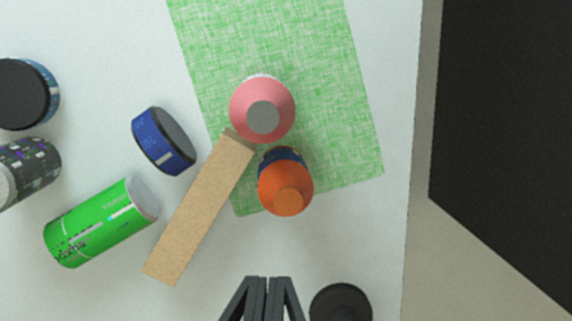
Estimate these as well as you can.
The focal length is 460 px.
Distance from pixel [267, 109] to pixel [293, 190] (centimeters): 9.7
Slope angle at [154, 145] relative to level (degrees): 6
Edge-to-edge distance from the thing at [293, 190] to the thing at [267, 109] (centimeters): 2.9
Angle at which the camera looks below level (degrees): 77
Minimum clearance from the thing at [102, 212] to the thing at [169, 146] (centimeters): 4.4
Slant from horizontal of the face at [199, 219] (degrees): 0
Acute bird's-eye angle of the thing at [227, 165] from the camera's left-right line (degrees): 59
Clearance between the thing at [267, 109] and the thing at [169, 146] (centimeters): 7.0
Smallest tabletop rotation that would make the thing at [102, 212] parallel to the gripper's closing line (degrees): 32
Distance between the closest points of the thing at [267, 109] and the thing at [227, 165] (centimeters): 1.9
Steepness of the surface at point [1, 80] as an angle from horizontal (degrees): 0
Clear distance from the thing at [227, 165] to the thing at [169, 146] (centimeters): 0.9
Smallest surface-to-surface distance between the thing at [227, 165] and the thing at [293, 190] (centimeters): 1.5
